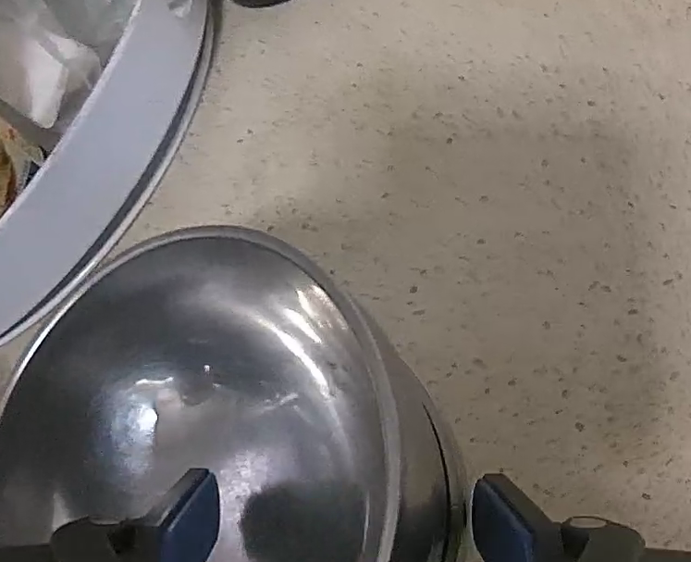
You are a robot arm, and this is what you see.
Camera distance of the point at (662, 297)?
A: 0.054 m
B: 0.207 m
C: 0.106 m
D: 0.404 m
B
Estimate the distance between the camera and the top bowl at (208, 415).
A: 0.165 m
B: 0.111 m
A
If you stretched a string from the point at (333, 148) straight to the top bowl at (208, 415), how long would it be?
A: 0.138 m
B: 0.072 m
A
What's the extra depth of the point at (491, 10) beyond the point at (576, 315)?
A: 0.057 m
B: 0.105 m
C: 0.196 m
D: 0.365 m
A
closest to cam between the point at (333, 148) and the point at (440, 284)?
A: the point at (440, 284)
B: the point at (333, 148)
A
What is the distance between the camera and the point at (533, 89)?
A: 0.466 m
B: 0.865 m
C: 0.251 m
C
